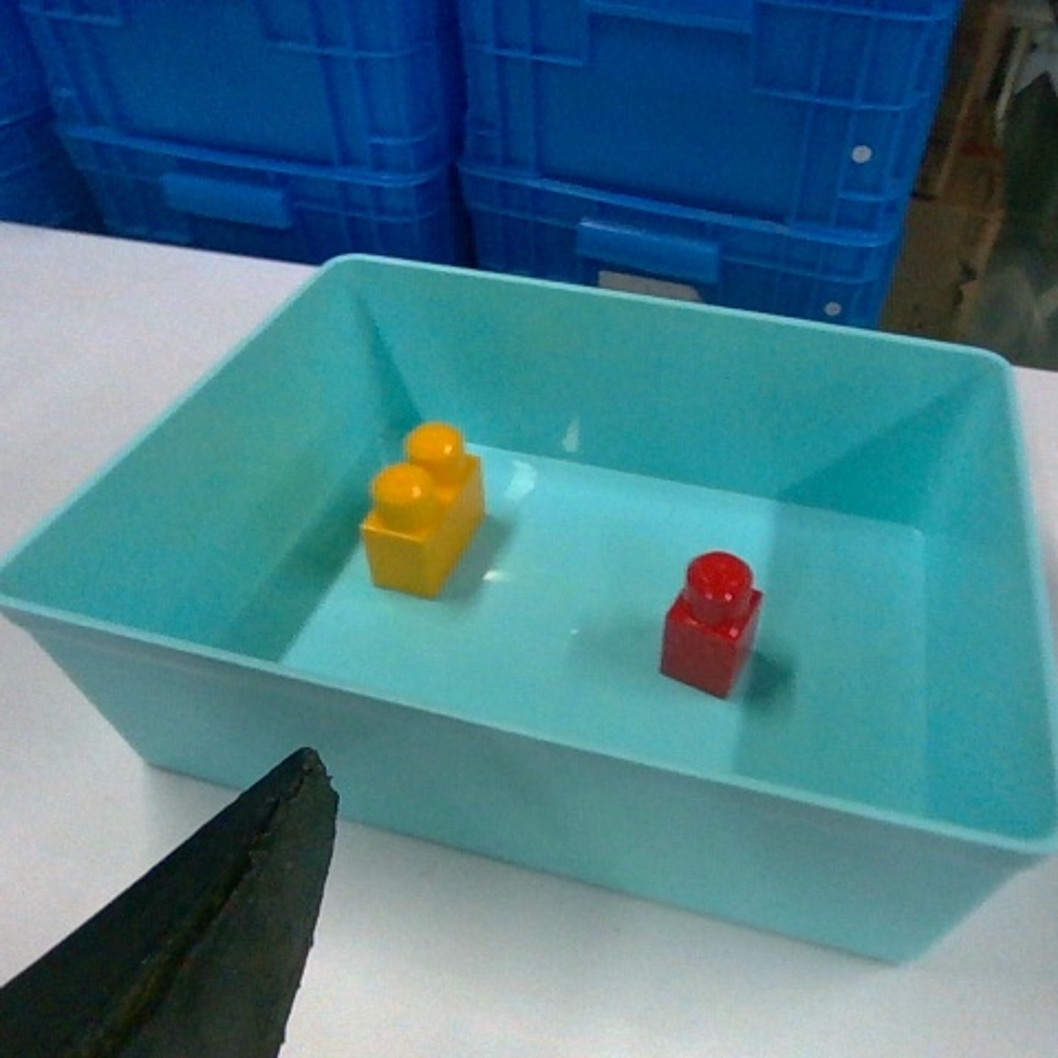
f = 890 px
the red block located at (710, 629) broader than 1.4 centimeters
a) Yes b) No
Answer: a) Yes
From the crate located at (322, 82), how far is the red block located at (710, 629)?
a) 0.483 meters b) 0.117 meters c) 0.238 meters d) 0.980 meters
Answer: a) 0.483 meters
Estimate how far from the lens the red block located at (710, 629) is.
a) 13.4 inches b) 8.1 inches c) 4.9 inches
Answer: a) 13.4 inches
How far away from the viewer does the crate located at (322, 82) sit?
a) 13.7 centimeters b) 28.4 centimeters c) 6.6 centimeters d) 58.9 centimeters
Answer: d) 58.9 centimeters
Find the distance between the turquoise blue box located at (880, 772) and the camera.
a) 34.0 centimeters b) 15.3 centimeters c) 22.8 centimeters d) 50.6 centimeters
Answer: a) 34.0 centimeters
